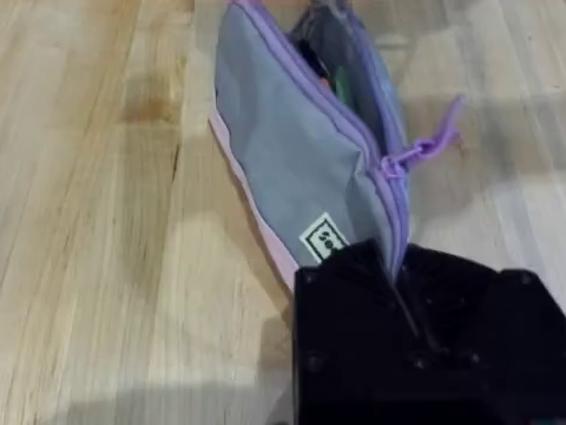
Input: Tell me the distance from the viewpoint to the bag at (x=289, y=155). (Unit: inches) A rough figure will do.
Output: ~8 in.
Input: How long would a straight line from point (x=534, y=170) to point (x=203, y=117) be in inches? A rough figure will do.
Output: ~10 in.
Input: What distance is point (x=139, y=372) from the camera at in inches? A rough figure will do.
Output: ~9 in.
Input: Distance, point (x=467, y=194) to the bag at (x=289, y=155) in inches? A rough figure will do.
Output: ~6 in.
